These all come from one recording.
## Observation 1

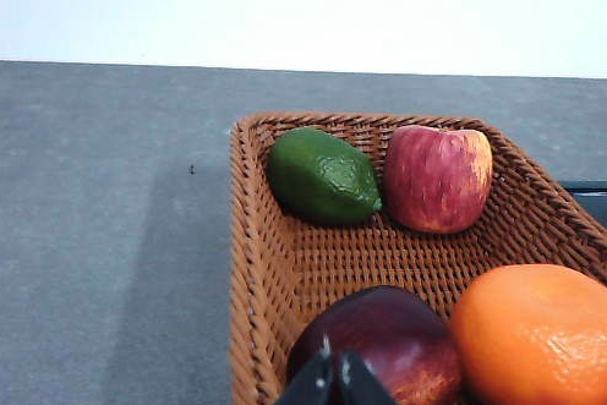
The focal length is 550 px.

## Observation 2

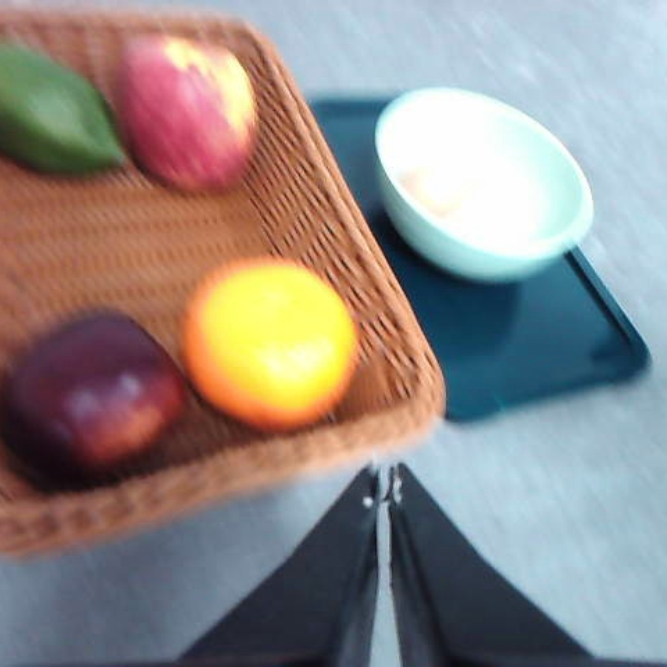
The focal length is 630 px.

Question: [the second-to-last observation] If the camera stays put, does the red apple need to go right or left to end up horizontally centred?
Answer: left

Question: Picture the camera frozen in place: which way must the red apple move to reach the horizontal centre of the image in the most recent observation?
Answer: right

